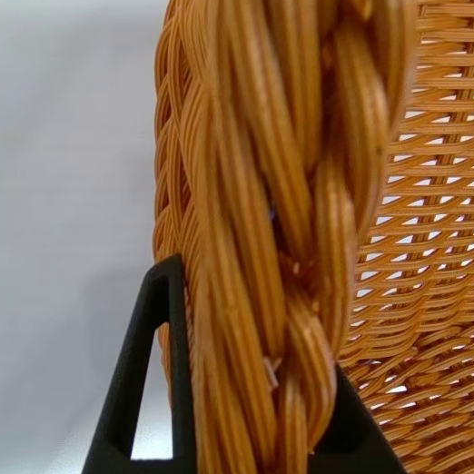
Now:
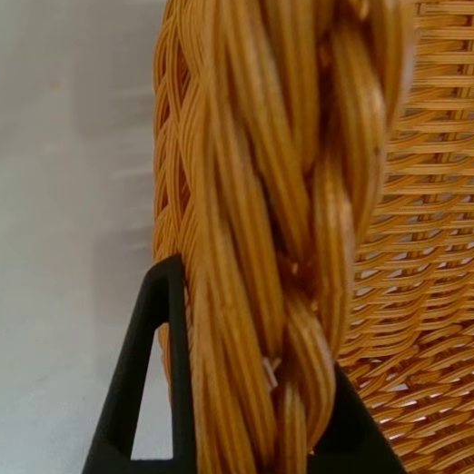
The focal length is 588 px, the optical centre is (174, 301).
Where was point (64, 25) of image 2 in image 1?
[16, 104]
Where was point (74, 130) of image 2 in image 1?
[15, 168]
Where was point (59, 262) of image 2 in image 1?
out of view
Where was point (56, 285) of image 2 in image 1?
out of view
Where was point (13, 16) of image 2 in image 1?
out of view
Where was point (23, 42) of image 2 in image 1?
out of view
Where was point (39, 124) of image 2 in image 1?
out of view
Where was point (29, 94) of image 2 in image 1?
out of view
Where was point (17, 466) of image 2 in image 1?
out of view
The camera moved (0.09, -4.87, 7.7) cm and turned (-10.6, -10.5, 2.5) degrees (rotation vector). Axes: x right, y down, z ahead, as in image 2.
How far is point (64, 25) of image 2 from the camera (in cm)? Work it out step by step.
In image 1: (16, 104)
Lens distortion: small
With the camera's turn undone = (16, 104) rotated by (10.6, 10.5, -2.5) degrees = (108, -12)
Shift in x = 108 − 64 = 44 px
Pixels from centre = 108 − 174 = -66 px
Depth = (focal length × move right − pixels from centre × move ahead) ÷ shift = (588 × 0.09 − (-66) × 7.7) ÷ 44 = (52.92 − (-508.2)) ÷ 44 = 561.12 ÷ 44 = 12.8 cm
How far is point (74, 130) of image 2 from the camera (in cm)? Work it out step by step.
In image 1: (15, 168)
Lens distortion: small
With the camera's turn undone = (15, 168) rotated by (10.6, 10.5, -2.5) degrees = (112, 59)
Shift in y = 59 − 130 = -71 px
Pixels from centre = 59 − 301 = -242 px
Depth = (focal length × move down − pixels from centre × move ahead) ÷ shift = (588 × (-4.87) − (-242) × 7.7) ÷ (-71) = (-2863.56 − (-1863.4)) ÷ (-71) = -1000.16 ÷ (-71) = 14.1 cm
